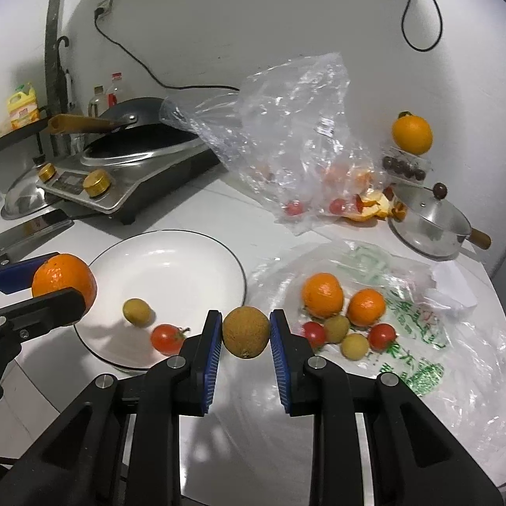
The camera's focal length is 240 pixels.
The orange at pixel column 323, row 296 is approximately 38mm in width.
The estimated depth of the yellow fruit at pixel column 412, row 135 from the camera is 362mm.
Between the orange at pixel column 323, row 296 and the small brown-yellow fruit at pixel column 245, row 326, the lens is nearest to the small brown-yellow fruit.
